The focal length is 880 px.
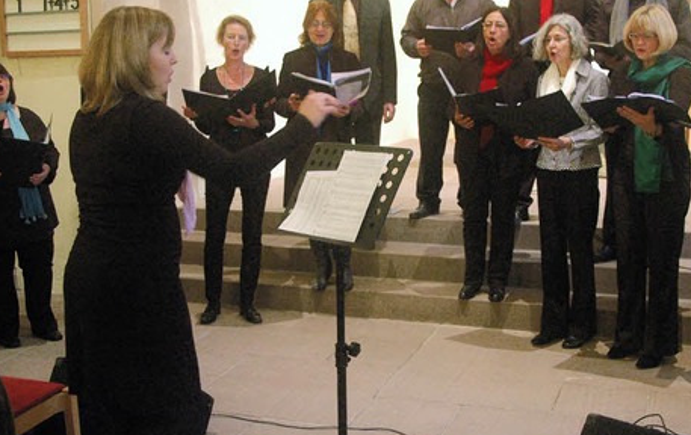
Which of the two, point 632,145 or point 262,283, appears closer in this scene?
point 632,145

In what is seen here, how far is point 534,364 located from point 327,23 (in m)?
2.17

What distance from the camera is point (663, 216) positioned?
3.94m

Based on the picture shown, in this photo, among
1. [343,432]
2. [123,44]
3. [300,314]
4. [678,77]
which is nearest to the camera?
[123,44]

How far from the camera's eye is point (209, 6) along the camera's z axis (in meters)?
6.83

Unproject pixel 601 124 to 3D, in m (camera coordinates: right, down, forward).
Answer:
(1.16, -0.42, 3.95)

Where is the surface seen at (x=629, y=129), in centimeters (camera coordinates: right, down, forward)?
(130, -40, 399)

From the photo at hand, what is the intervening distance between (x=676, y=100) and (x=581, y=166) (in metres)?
0.54

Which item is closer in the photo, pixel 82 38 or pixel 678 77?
pixel 678 77

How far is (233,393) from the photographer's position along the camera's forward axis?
13.4 feet

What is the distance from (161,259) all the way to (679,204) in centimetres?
257

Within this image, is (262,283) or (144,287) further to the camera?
(262,283)

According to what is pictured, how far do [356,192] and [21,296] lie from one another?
3.92 meters

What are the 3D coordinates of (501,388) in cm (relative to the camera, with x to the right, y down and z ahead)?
(71, 78, 400)

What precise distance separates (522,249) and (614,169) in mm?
1383

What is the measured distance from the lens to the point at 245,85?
4.90 meters

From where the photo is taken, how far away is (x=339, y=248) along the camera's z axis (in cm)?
277

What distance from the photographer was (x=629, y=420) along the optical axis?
3.61 meters

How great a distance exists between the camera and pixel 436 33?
459cm

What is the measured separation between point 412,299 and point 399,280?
380mm

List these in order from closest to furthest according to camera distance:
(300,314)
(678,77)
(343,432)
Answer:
1. (343,432)
2. (678,77)
3. (300,314)

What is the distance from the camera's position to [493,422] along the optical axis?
12.0 ft

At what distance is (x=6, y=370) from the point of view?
14.6 ft
